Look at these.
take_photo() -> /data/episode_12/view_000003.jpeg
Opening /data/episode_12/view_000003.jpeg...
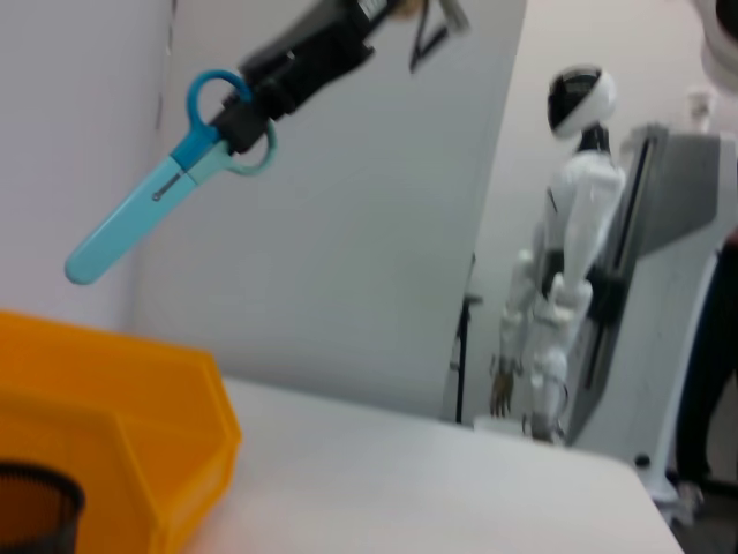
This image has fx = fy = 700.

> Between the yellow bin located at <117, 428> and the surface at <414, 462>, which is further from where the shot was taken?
the surface at <414, 462>
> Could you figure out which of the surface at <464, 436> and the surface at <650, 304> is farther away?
the surface at <650, 304>
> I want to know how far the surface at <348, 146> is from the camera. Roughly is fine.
839 millimetres
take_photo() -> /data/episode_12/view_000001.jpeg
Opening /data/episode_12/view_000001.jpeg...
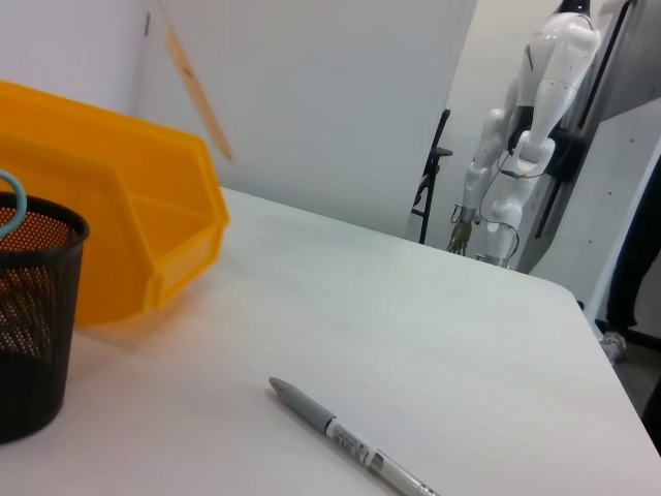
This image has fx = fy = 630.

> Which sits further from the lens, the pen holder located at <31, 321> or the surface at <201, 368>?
the surface at <201, 368>
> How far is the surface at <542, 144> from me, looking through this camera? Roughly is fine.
1804 millimetres
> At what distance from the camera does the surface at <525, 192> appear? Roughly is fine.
1860 millimetres
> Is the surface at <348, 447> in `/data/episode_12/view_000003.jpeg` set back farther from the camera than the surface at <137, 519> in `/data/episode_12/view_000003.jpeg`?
yes
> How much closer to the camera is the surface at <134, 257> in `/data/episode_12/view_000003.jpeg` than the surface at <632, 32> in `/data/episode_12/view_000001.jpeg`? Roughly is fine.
942 millimetres
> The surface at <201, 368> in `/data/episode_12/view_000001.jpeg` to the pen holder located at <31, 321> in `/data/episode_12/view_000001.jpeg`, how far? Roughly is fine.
141 millimetres
